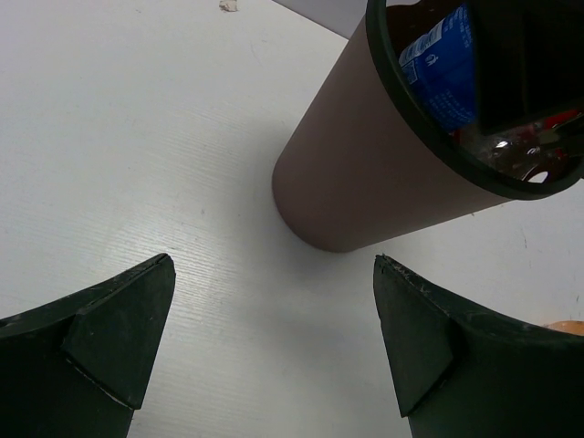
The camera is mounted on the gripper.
The surface at (200, 83) sits 44 cm from the camera.
The surface at (438, 142) is at a depth of 20 cm.
In this image, the depth of the surface at (376, 172) is roughly 26 cm.
The actual distance between the surface at (438, 142) and the surface at (200, 83) is close to 33 cm.
